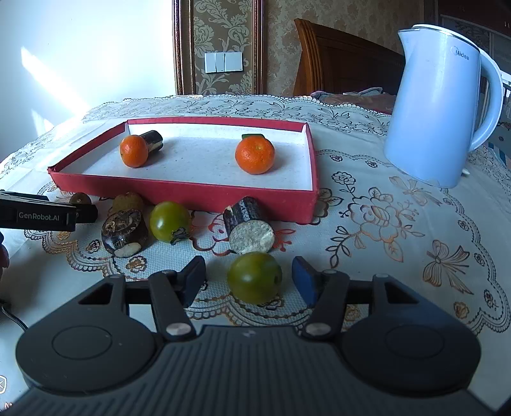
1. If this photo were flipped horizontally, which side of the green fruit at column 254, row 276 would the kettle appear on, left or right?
Left.
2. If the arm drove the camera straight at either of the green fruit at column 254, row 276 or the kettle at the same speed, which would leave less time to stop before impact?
The green fruit.
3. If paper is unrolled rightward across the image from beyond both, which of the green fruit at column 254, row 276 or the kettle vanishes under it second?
The kettle.
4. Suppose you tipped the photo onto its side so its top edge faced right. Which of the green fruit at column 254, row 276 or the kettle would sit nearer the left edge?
The green fruit.
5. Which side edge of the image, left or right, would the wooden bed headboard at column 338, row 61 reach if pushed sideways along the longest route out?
Left.
